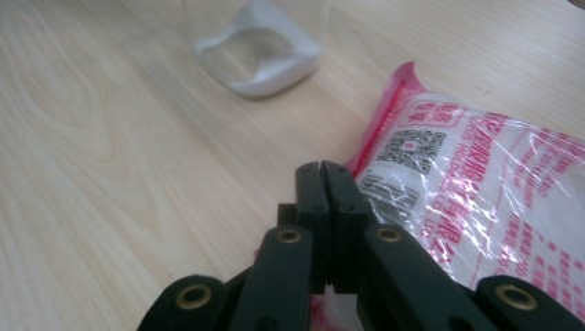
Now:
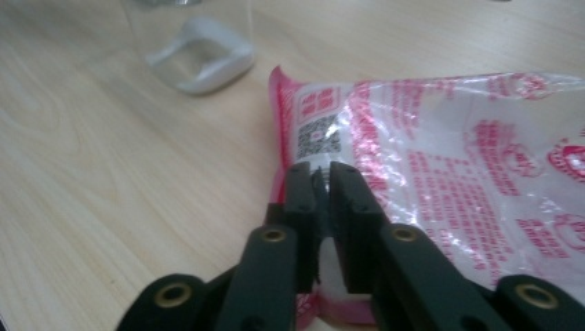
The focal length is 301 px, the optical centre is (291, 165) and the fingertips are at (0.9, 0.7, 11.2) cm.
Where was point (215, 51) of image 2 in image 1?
[276, 46]
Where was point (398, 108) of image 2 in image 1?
[527, 164]
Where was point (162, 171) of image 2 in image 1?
[206, 192]
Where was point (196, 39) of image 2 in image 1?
[254, 27]
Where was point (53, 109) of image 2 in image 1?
[84, 99]
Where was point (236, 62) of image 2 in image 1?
[302, 64]
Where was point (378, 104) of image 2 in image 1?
[505, 147]
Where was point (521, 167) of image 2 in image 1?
out of view
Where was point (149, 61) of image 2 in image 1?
[197, 48]
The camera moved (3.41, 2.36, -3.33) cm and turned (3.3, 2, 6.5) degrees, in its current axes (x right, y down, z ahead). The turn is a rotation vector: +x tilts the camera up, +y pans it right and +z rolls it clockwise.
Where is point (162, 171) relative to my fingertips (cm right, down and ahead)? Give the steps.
Same point in image 1: (206, 192)
Lens distortion: small
With the camera's turn undone = (206, 192) rotated by (-3.3, -2, -6.5) degrees = (199, 220)
Shift in y = 220 - 171 = 49 px
Pixels from centre = 220 - 165 = 55 px
Depth = (focal length * move down - pixels from centre * move ahead) / shift = (301 * 2.36 - 55 * (-3.33)) / 49 = (710.36 - (-183.15)) / 49 = 893.51 / 49 = 18.2 cm
Right of the camera = (x - centre x) * depth / focal length = (162 - 291) * 18.2 / 301 = -7.8 cm
Down from the camera = (y - centre y) * depth / focal length = (171 - 165) * 18.2 / 301 = 0.4 cm
From the fingertips = (right, down, depth) - fingertips = (-7.8, 0.4, 18.2) - (0.9, 0.7, 11.2) = (-8.7, -0.3, 7.0) cm
Is that point where the fingertips would close? no
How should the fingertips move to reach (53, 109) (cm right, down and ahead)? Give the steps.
Same point in image 1: (84, 99)
Lens distortion: small
With the camera's turn undone = (84, 99) rotated by (-3.3, -2, -6.5) degrees = (65, 140)
Shift in y = 140 - 109 = 31 px
Pixels from centre = 140 - 165 = -25 px
Depth = (focal length * move down - pixels from centre * move ahead) / shift = (301 * 2.36 - (-25) * (-3.33)) / 31 = (710.36 - 83.25) / 31 = 627.11 / 31 = 20.2 cm
Right of the camera ~ -16.2 cm
Down from the camera ~ -3.8 cm
From the fingertips = (right, down, depth) - fingertips = (-16.2, -3.8, 20.2) - (0.9, 0.7, 11.2) = (-17.1, -4.5, 9.0) cm
Is that point where the fingertips would close? no
